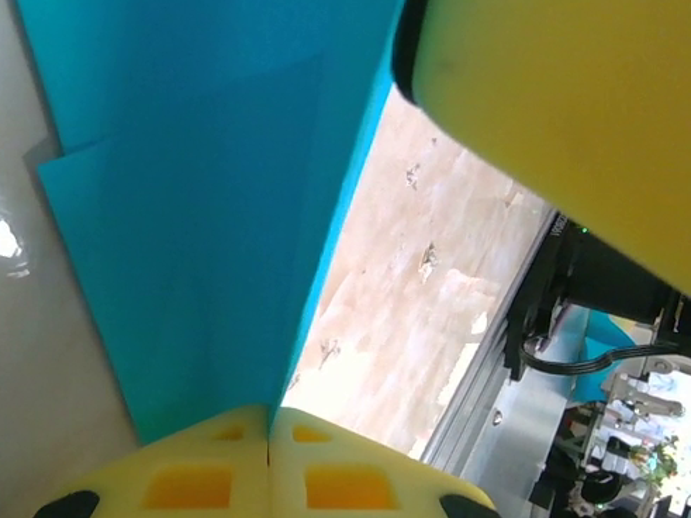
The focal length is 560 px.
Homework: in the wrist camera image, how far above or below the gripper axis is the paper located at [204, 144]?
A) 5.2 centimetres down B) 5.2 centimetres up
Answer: B) 5.2 centimetres up
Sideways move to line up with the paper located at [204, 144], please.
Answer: 0.8 centimetres to the left
